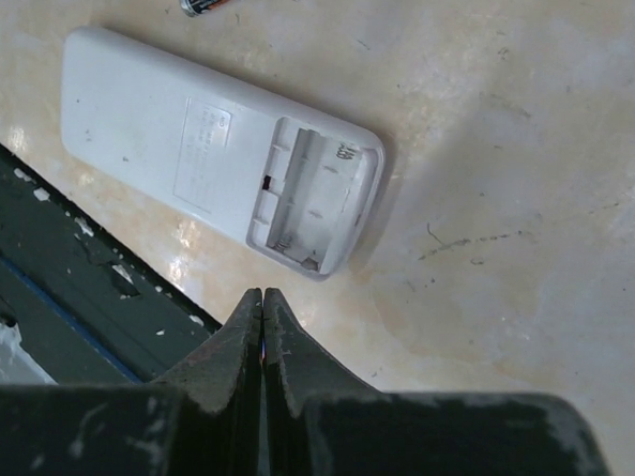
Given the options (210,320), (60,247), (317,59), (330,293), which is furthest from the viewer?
(60,247)

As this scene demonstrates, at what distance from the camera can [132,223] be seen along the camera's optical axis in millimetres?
211

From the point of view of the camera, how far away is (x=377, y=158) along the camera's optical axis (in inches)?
5.85

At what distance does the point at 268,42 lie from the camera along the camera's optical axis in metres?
0.156

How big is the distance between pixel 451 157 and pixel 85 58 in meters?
0.139

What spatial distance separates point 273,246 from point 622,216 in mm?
106

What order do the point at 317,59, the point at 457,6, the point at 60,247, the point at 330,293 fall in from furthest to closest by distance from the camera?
the point at 60,247
the point at 330,293
the point at 317,59
the point at 457,6

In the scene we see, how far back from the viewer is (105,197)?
0.696 feet

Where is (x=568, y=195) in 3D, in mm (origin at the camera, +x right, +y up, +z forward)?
(70, 12, 136)

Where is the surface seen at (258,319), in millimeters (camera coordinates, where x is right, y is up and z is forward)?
(-15, -20, 113)

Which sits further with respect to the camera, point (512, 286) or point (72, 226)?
point (72, 226)

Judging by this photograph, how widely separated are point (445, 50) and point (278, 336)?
0.095 meters

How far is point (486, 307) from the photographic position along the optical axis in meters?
0.157

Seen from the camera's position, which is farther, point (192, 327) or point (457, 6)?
point (192, 327)

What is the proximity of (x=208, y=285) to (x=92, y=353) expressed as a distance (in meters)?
0.097

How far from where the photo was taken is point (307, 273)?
0.165 m

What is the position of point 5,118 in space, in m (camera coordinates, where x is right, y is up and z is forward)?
(-0.161, 0.062, 0.223)

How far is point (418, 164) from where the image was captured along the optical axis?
5.90 inches

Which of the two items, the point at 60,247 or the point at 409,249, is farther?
the point at 60,247

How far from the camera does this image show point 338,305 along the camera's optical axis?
180mm

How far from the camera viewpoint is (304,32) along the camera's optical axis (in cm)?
15.0

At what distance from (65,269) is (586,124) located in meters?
0.240

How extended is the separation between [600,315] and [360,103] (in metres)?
0.096
